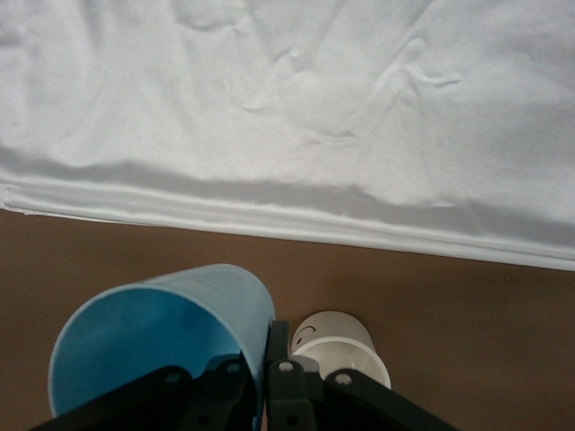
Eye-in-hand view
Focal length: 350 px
Find any cup and give the pixel. If something is missing from the image, reply absent.

column 161, row 345

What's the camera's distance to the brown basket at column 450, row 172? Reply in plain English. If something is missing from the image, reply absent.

absent

How far from the camera would you say the mug at column 338, row 345 is? Reply in plain English. If something is missing from the image, reply absent.

About 30.8 centimetres from the camera.

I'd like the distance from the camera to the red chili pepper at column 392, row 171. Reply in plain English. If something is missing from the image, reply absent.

absent

